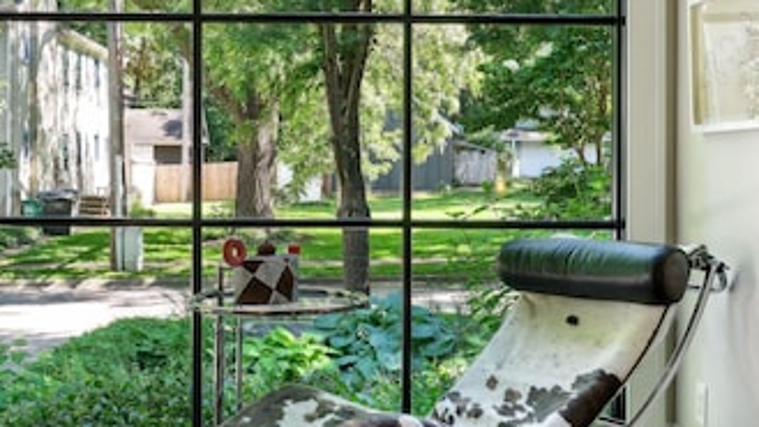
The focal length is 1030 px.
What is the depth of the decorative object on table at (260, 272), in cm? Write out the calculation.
Edge pixels: (222, 256), (298, 256)
Real size ≈ 21.3 cm
Size in pixels = 298 − 222 = 76 px
Distance from the camera = focal length × real size / size in pixels = 1030 × 21.3 / 76 = 288.7 cm
